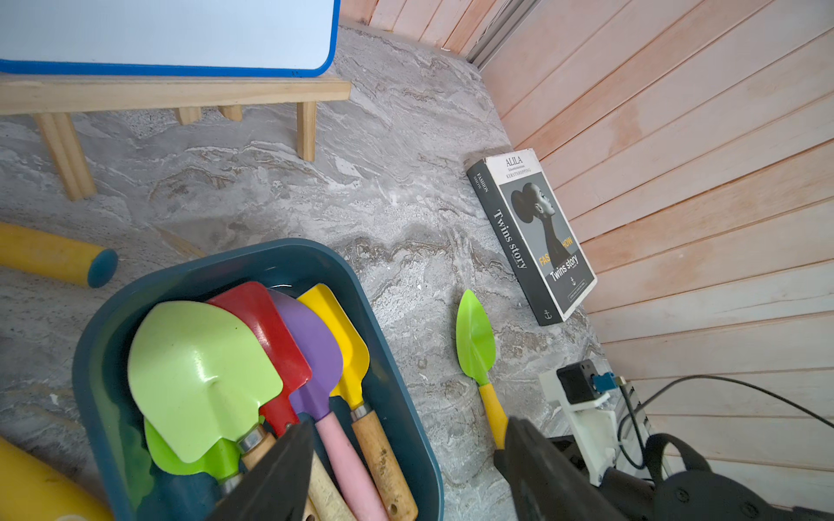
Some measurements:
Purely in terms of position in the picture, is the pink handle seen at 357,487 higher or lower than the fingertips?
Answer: Lower
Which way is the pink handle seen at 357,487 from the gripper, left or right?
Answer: left
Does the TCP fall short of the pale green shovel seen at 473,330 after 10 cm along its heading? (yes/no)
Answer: Yes
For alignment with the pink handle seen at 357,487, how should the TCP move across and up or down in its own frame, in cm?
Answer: 4.0 left, then 15.6 down
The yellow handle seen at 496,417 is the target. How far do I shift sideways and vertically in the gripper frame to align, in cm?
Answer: 10.1 right, then 21.1 down
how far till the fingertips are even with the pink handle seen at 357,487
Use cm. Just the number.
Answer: 6.7
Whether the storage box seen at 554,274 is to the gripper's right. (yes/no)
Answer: Yes
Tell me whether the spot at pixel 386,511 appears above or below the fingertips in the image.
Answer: Below
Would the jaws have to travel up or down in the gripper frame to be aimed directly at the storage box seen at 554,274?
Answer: down
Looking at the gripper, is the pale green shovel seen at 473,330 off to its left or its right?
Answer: right
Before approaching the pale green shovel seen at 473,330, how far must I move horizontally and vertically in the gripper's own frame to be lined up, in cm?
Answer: 8.3 right, then 15.0 down
